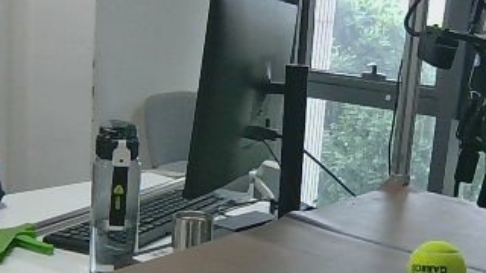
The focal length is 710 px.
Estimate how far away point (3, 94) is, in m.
2.493
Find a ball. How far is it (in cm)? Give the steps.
Pixel: (435, 266)
Edges: (409, 270), (465, 270)
Span in pixels = 465 - 409 = 56 px
True span ≈ 6.4 cm
Distance from the camera = focal length * true span / span in pixels = 710 * 6.4 / 56 = 81.1 cm
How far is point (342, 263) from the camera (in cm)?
92.5
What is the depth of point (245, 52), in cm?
114.4
